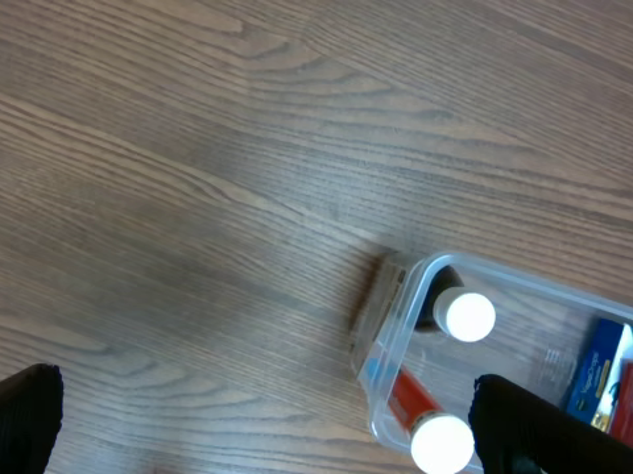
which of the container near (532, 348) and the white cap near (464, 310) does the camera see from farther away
The container
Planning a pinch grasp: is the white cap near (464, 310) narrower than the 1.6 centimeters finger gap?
No
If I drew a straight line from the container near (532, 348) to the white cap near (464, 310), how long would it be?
Around 18.5 centimeters
